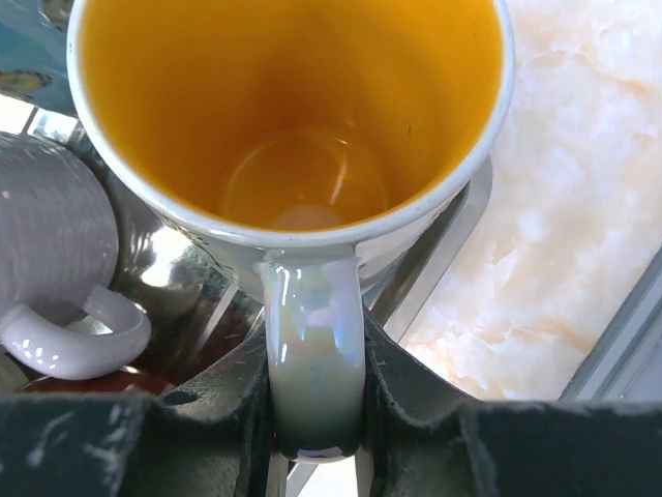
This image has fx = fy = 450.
For this image, is the white-patterned cup at (300, 114) less than 30 centimetres away from the camera? Yes or no?
Answer:
yes
does the camera sit more than 48 centimetres from the spot at pixel (157, 288)
Yes or no?
Answer:
no
What's the camera's distance to the spot at pixel (212, 340)?
Answer:
24.0 centimetres
Estimate the depth separation of the spot at pixel (650, 392) relative to the spot at pixel (372, 458).
Answer:
15.3 centimetres
